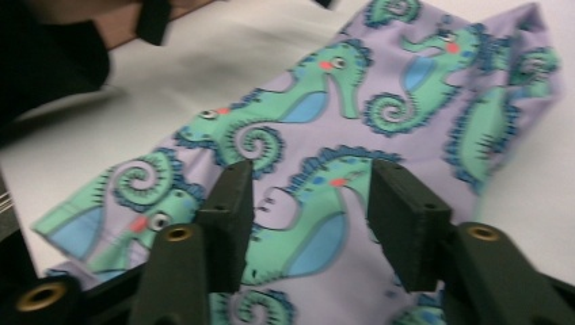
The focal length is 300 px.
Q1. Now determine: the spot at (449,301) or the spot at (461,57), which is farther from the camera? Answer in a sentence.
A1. The spot at (461,57) is deeper.

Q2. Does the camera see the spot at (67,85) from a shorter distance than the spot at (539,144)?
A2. no

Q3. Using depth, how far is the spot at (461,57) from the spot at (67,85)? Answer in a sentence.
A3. It's about 28.0 cm.

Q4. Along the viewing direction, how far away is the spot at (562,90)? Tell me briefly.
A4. Somewhere near 18.4 cm.

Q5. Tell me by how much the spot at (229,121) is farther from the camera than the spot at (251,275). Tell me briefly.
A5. Around 2.9 cm, I think.

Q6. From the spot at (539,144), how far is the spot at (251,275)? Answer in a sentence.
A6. They're about 16.5 cm apart.

